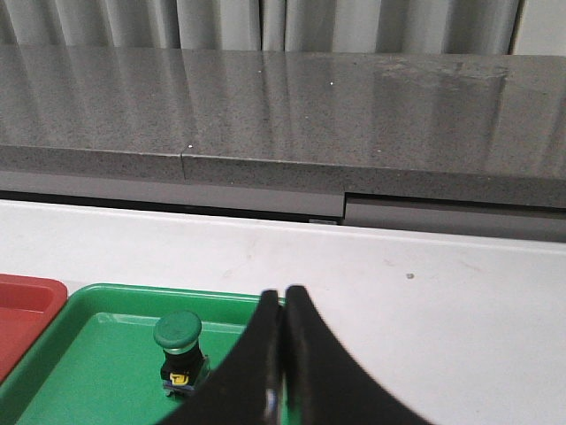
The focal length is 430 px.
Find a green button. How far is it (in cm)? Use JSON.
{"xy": [178, 329], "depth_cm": 35.9}
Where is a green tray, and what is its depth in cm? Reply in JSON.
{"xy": [89, 371], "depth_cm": 41.7}
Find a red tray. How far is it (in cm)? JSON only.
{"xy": [30, 300], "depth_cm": 48.1}
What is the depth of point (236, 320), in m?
0.46
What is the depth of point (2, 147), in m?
0.64
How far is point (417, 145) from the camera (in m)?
0.61
